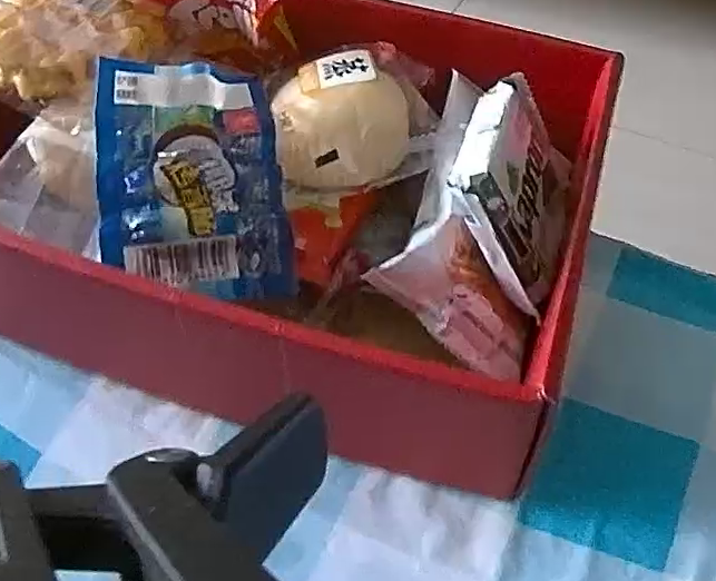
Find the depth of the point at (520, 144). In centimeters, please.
roughly 29 cm
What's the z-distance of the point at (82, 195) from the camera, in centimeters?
roughly 30 cm
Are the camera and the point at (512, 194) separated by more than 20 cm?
yes
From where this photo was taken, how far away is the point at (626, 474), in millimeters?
roughly 284 mm
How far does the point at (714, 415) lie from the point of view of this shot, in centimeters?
roughly 30 cm
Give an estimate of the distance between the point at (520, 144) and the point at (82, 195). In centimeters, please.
roughly 16 cm
